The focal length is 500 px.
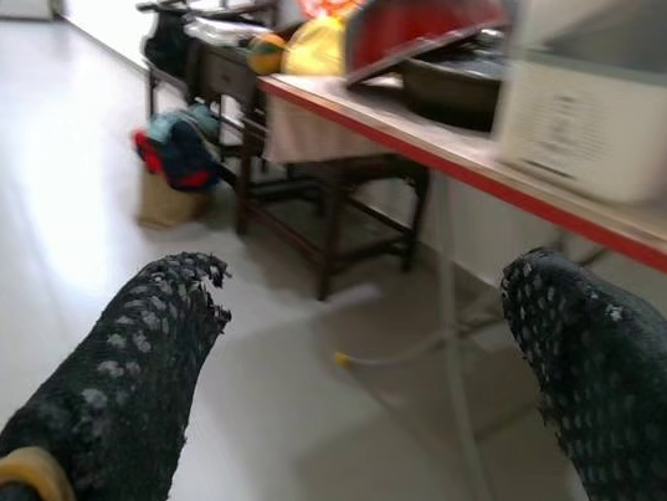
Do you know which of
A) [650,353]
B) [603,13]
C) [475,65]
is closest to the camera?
[650,353]

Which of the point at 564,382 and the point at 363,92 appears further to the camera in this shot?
the point at 363,92

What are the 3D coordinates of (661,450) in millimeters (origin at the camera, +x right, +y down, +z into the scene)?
(41, 25, 65)

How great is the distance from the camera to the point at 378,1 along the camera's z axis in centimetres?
80.9

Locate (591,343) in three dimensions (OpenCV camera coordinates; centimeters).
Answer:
(3.7, 1.3, 7.5)

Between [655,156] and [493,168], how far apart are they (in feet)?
0.558

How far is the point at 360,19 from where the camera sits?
825 mm

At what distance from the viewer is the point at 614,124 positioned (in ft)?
1.648

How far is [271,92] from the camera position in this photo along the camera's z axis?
0.928 m

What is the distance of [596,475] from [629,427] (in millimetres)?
12

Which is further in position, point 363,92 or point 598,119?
point 363,92

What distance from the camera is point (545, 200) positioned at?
545 mm

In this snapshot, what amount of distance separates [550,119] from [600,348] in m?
0.543

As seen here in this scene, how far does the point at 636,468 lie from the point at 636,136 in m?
0.507

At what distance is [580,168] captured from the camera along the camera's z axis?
1.778ft

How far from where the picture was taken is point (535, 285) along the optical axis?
3.61 inches

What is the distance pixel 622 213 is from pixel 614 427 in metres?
0.518

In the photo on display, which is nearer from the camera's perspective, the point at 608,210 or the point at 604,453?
the point at 604,453

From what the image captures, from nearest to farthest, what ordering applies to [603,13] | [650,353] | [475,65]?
[650,353]
[603,13]
[475,65]

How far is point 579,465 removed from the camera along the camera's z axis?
81mm

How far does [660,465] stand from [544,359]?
0.083 feet

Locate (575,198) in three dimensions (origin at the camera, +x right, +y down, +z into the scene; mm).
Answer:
(259, -56, 550)

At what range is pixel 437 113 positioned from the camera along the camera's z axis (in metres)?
0.800
